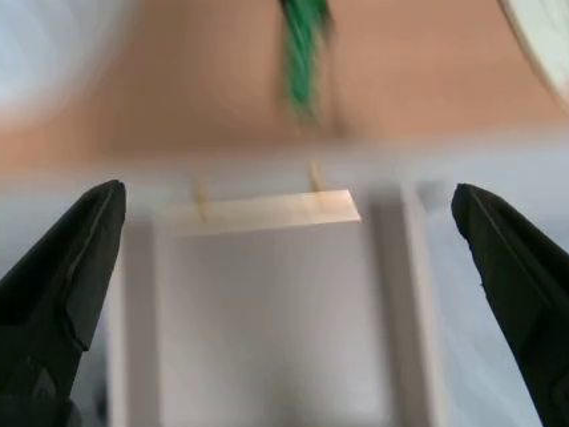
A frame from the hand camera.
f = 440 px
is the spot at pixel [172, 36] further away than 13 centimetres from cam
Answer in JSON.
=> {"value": true}
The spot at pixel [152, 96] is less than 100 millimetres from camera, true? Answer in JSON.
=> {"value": false}
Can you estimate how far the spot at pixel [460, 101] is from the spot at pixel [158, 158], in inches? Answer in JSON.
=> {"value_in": 6.0}
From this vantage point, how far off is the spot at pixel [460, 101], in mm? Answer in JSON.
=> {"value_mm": 220}
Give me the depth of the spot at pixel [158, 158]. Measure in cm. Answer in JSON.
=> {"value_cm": 21.2}
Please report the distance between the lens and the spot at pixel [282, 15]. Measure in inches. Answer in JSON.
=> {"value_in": 9.0}
